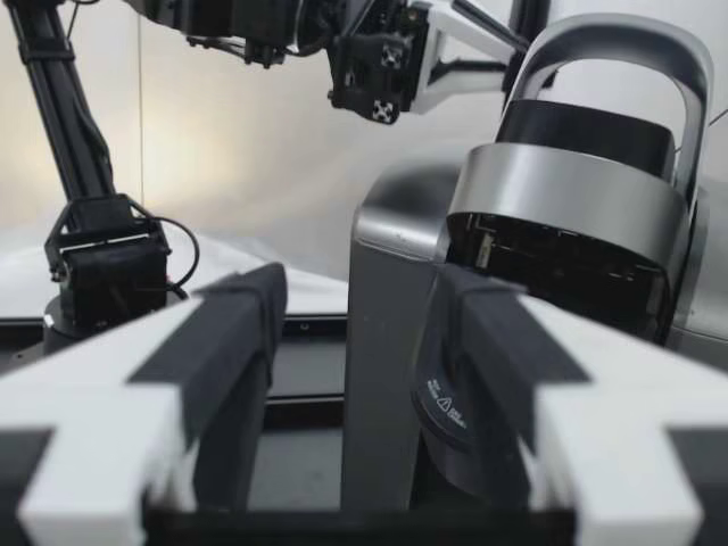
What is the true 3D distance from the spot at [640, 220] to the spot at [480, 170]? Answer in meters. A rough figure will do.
0.07 m
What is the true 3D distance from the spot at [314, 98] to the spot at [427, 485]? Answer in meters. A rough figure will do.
0.62 m
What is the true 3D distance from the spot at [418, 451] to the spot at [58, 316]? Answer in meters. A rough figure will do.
0.36 m
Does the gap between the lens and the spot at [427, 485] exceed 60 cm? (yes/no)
no
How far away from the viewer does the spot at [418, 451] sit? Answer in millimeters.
429 mm
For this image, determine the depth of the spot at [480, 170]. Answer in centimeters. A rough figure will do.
30 cm
